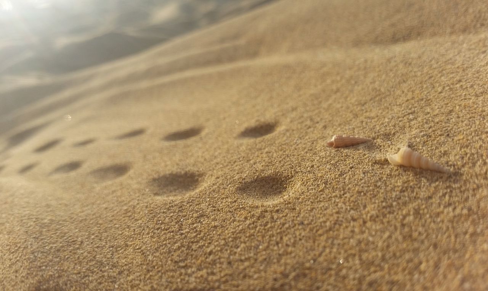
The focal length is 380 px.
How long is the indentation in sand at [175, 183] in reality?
1 in
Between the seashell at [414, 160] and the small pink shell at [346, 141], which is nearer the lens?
The seashell
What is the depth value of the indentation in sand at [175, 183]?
7 in
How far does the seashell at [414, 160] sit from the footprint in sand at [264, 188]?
2 in
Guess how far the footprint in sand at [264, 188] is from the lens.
6 in
